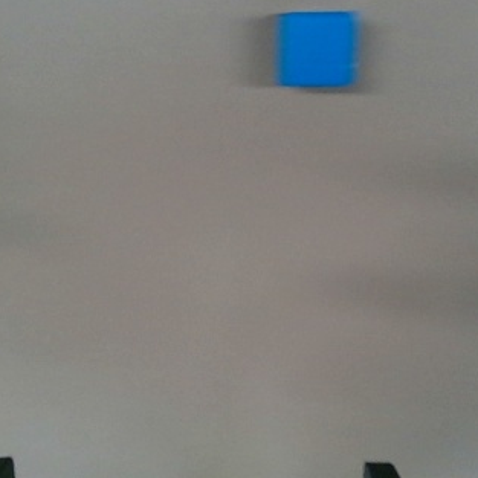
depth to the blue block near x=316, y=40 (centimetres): 41
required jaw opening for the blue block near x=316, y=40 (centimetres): 5
